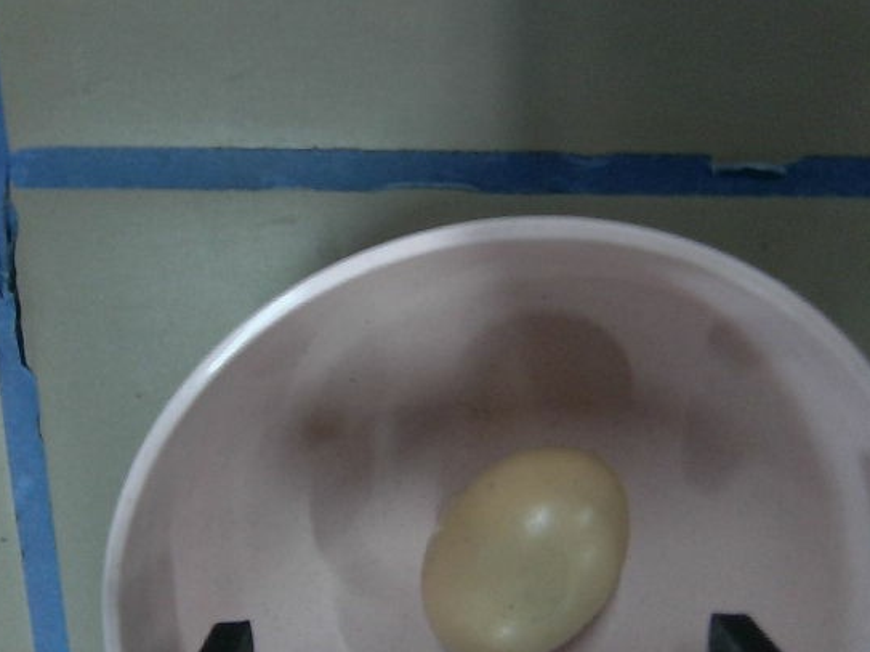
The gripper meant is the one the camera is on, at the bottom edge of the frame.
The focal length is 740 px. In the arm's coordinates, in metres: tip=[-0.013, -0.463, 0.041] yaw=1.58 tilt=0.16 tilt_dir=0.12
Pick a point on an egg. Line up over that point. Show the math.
Egg: pixel (526, 555)
Where the gripper would land: (471, 617)
Gap right in the image ≈ 0.012 m
Gap up in the image ≈ 0.015 m
Image right, in the arm's axes = (cos(yaw), sin(yaw)) = (cos(1.58), sin(1.58)) = (-0.009, 1.000)
Image up, in the arm's axes = (-sin(yaw), cos(yaw)) = (-1.000, -0.009)
Move = gap right * image right + gap up * image up = 0.012 * (-0.009, 1.000) + 0.015 * (-1.000, -0.009) = (-0.015, 0.012) m
Goal = tip + move = (-0.013, -0.463) + (-0.015, 0.012) = (-0.028, -0.451) m
Length of the move = sqrt((-0.015)^2 + 0.012^2) = 0.019 m
Already lined up (within 0.02 m)? 0.019 < 0.02, so yes
